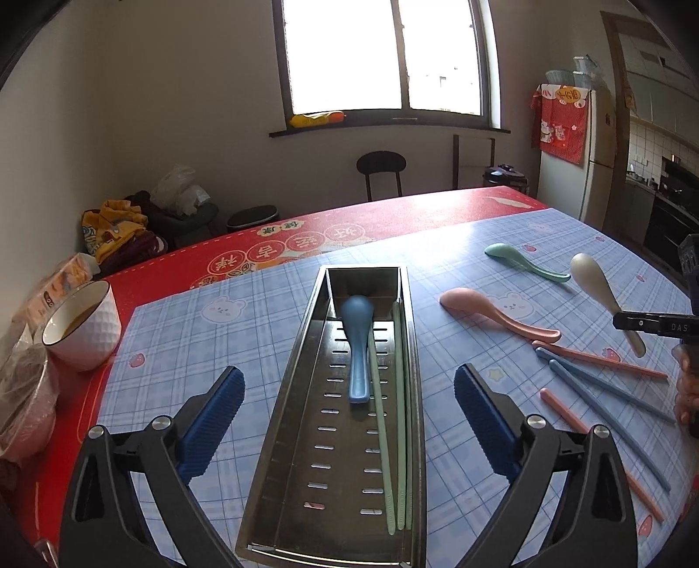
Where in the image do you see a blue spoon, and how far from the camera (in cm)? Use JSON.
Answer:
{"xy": [358, 341], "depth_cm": 24.9}

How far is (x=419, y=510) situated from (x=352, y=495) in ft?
0.191

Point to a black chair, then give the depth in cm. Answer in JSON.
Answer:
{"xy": [379, 167], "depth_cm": 120.7}

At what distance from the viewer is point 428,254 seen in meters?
0.392

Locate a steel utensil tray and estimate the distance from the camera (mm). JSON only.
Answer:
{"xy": [306, 349], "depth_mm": 219}

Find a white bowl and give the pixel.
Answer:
(83,323)

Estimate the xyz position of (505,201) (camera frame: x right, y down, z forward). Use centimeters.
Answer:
(41.9, -23.7, 59.7)

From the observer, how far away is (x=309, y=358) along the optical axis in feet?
0.746

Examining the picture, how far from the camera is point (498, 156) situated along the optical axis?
146.8 cm

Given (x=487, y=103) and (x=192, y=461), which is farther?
(x=487, y=103)

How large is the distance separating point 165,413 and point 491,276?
41.9cm

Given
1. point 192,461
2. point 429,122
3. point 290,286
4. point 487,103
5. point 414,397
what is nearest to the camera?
point 192,461

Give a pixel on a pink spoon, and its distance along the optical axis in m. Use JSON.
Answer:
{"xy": [489, 309], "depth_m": 0.258}

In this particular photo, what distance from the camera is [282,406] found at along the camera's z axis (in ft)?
0.532

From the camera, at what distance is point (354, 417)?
194 mm

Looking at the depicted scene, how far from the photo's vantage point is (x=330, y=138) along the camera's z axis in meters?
1.133

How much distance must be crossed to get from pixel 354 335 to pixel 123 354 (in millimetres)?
307

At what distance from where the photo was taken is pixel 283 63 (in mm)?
914

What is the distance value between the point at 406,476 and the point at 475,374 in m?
0.107

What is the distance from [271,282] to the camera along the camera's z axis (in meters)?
0.365

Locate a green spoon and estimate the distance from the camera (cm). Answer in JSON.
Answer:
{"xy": [519, 258], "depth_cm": 33.9}

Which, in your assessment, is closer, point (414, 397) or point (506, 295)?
point (414, 397)

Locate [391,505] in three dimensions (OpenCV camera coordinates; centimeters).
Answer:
(2.8, 13.7, 13.0)
